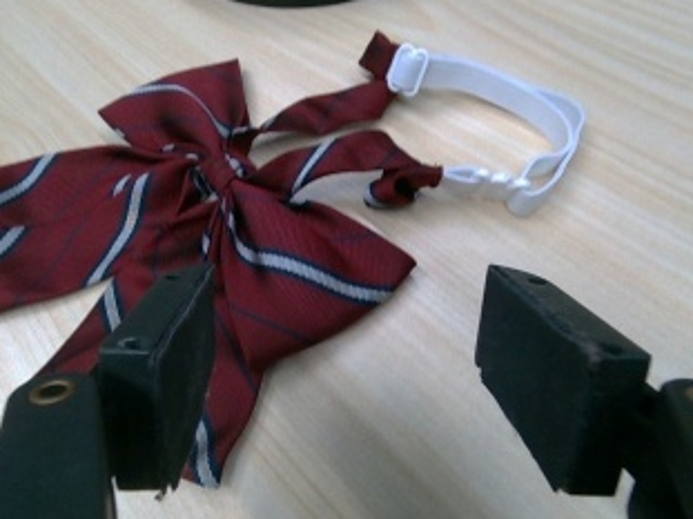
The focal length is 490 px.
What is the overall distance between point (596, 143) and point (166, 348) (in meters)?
0.161

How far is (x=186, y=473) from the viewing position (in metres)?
0.122

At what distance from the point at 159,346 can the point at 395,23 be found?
19.1 cm

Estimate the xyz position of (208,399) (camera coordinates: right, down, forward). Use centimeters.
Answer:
(-3.8, 3.9, 13.0)

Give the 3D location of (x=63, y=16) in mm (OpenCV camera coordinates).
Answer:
(-141, -122, 229)

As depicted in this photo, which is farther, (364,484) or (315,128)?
(315,128)

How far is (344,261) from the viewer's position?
0.472ft

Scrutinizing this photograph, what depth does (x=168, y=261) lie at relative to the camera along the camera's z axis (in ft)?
0.491

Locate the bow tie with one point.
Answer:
(186, 217)

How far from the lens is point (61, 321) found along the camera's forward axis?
147mm

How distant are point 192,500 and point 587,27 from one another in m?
0.221

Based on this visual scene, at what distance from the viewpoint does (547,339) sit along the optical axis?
7.8 centimetres

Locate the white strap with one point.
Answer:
(526, 101)

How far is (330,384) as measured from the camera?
0.135 m

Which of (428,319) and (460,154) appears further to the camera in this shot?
(460,154)

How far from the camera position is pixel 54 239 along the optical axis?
6.20 inches

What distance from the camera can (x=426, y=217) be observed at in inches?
6.33

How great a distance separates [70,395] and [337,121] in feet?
0.454

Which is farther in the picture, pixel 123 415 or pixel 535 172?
pixel 535 172
